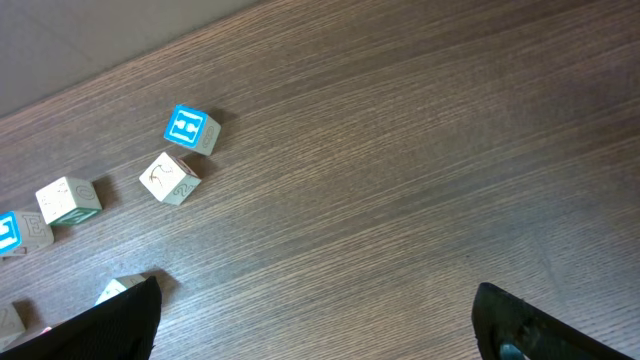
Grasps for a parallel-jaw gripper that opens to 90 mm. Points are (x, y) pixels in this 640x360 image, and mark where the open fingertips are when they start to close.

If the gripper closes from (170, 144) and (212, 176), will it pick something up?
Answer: No

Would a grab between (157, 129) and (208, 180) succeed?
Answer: No

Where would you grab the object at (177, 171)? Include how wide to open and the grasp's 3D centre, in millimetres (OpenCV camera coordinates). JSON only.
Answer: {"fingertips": [[149, 159], [204, 207]], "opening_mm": 70, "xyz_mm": [-123, 3, 283]}

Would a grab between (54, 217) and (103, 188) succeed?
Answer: Yes

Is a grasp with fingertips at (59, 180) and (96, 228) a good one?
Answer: Yes

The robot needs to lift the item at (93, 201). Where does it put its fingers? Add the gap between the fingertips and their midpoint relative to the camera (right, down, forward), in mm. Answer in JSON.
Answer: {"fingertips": [[74, 169], [74, 239]], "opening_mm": 64, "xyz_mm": [-218, 22, 289]}

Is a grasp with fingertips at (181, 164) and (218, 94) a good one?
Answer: No

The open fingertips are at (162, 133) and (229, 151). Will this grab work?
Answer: Yes

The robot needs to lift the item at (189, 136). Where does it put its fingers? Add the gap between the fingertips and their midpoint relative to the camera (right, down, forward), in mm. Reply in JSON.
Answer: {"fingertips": [[164, 115], [235, 153]], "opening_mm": 79, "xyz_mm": [-105, -40, 288]}

